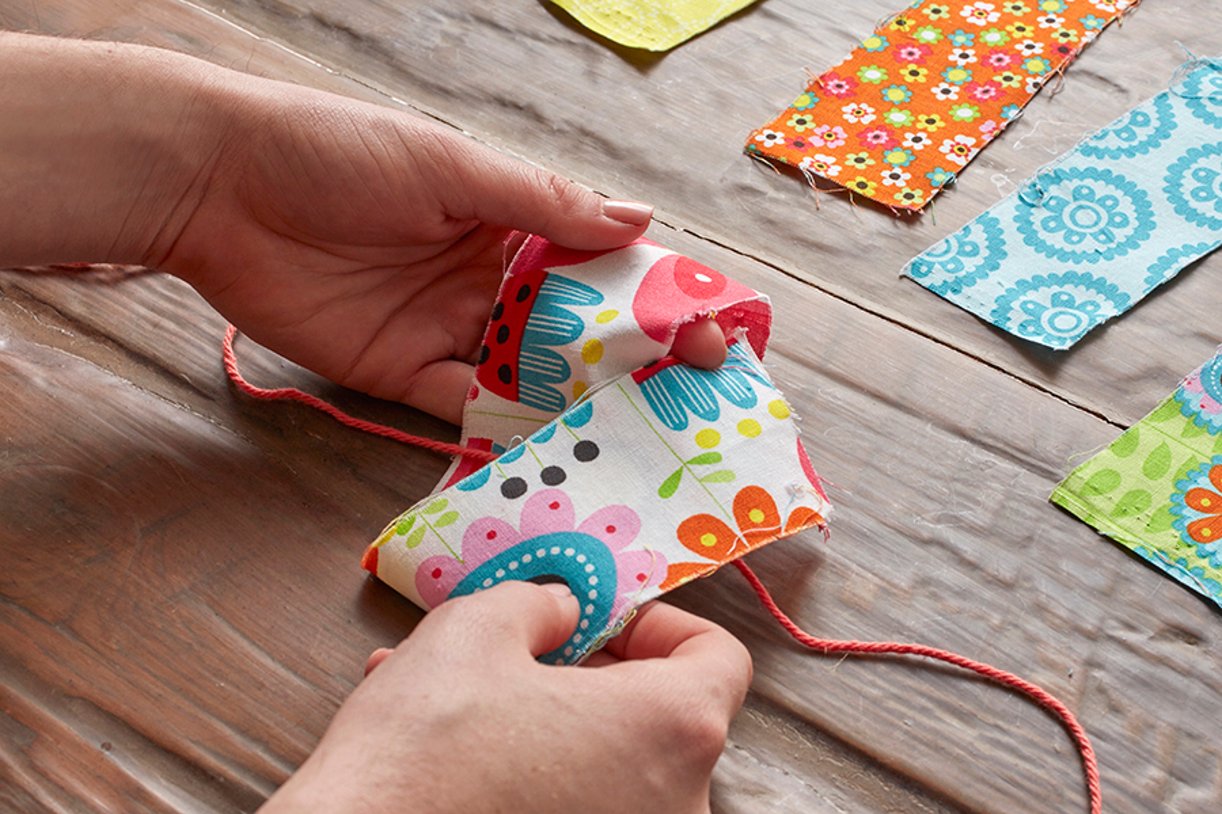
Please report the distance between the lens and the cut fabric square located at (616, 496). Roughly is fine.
Roughly 0.31 m.
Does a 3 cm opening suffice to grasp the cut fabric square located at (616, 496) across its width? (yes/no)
no
